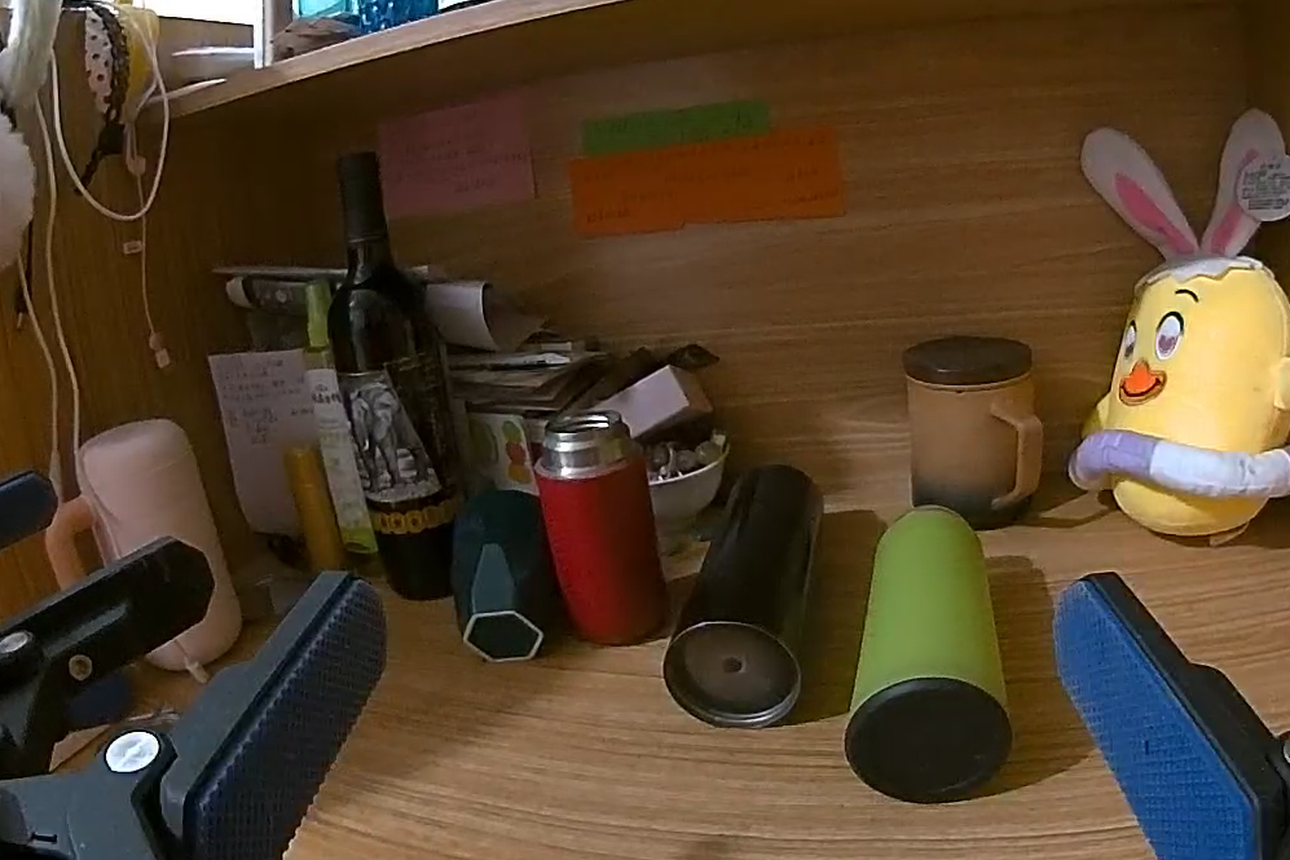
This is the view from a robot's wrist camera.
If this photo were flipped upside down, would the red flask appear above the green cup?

No

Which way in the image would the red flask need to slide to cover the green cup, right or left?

Right

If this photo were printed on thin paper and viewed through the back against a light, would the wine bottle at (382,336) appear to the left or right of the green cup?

Right

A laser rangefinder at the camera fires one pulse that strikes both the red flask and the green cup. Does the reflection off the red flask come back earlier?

No

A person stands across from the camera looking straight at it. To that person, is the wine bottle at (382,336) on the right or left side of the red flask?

Right

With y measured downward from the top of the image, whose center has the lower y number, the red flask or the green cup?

The red flask

